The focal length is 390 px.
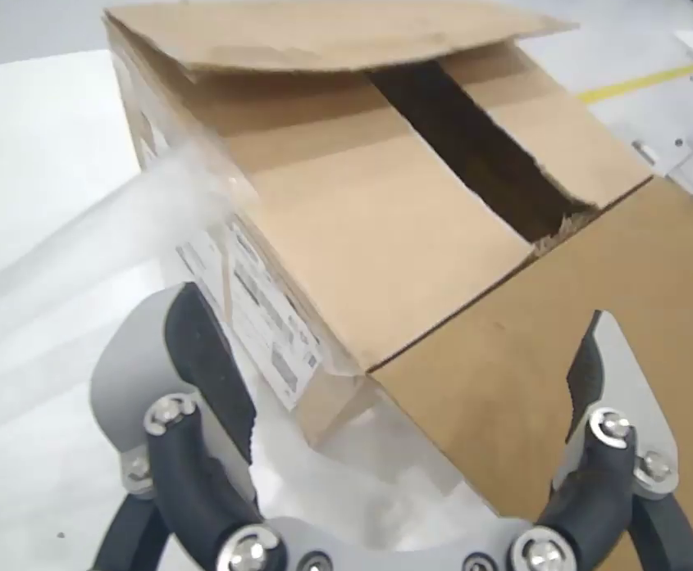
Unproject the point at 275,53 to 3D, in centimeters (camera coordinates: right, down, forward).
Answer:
(-3.2, -10.4, 18.0)

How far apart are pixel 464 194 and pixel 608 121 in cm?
256.7

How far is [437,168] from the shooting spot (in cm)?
20.7

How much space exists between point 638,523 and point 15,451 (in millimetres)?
317

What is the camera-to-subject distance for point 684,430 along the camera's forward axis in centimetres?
14.3

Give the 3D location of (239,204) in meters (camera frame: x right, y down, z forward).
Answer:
(-0.045, -0.035, 0.173)

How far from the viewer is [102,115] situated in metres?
0.395

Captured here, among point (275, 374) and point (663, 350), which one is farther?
point (275, 374)

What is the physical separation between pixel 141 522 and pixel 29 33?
1844 mm

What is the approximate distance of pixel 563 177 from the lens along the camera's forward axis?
236 millimetres

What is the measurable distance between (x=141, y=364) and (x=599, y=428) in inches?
3.89

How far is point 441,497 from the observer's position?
11.02 inches

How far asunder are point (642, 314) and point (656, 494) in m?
0.144

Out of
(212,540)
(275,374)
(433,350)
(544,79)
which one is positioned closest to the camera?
(212,540)

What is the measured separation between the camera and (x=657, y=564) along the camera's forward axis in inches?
2.43

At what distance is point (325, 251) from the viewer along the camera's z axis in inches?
6.64

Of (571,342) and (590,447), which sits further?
(571,342)

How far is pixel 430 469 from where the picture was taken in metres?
0.289

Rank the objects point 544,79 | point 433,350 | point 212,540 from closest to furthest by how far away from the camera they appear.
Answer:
point 212,540
point 433,350
point 544,79

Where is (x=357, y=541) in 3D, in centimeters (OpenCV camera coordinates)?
(0.7, 17.2, 25.6)

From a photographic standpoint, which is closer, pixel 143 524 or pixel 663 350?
pixel 143 524

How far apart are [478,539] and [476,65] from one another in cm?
31.7

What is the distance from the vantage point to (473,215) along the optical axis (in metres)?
0.194
